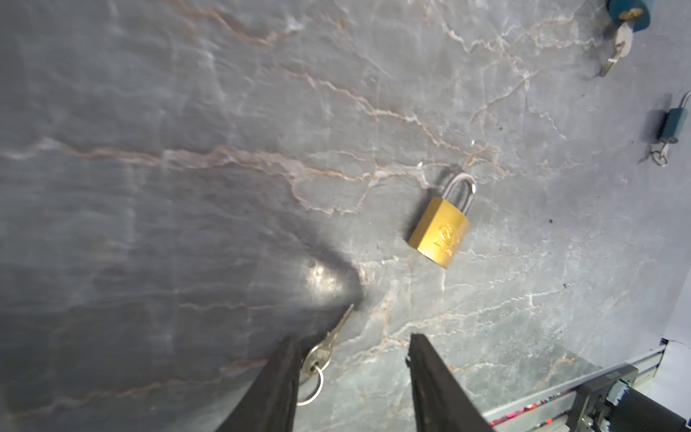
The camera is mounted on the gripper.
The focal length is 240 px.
Prompt: If the robot grabbed the small brass padlock at pixel (442, 227) when it meant to grab the key at pixel (320, 354), did it err to the left or right?
Response: right

Prompt: A curtain is raised over the photo from its bottom edge. Which of the key at pixel (320, 354) or the small brass padlock at pixel (442, 227) gets covered first?
Response: the key

Prompt: From the camera's viewpoint, would 'go right of the small brass padlock at pixel (442, 227)' be a good hint for finding the key at pixel (320, 354)?
Response: no

